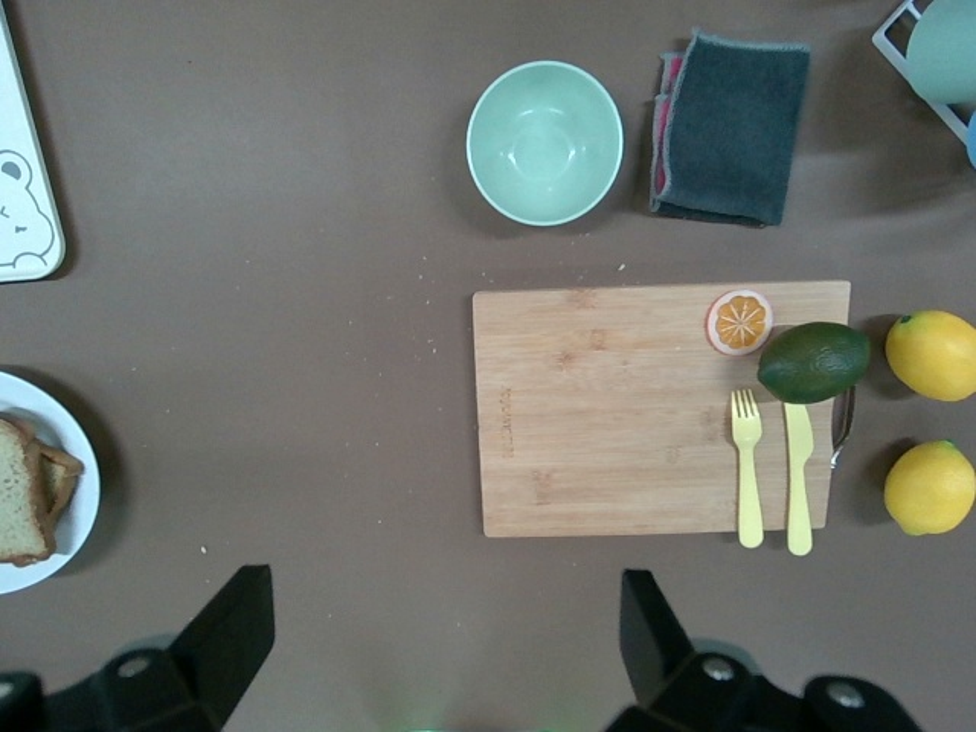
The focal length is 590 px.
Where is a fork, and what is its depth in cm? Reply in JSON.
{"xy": [749, 465], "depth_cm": 54.4}
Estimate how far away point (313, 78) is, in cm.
49.5
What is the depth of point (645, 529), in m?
0.567
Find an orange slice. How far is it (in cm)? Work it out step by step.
Pixel: (738, 322)
Edges: (705, 323), (772, 323)
Apparent span = 772 - 705 = 67 px
Real span ≈ 5.8 cm
Depth = focal length * real span / apparent span = 590 * 5.8 / 67 = 51.1 cm
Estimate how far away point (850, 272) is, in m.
0.517
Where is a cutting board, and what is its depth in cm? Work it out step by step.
Pixel: (661, 406)
Edges: (660, 285), (668, 532)
Apparent span = sqrt((668 - 660)^2 + (532 - 285)^2) = 247 px
Real span ≈ 23.7 cm
Depth = focal length * real span / apparent span = 590 * 23.7 / 247 = 56.6 cm
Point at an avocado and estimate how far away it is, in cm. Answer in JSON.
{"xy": [815, 360], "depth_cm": 46.3}
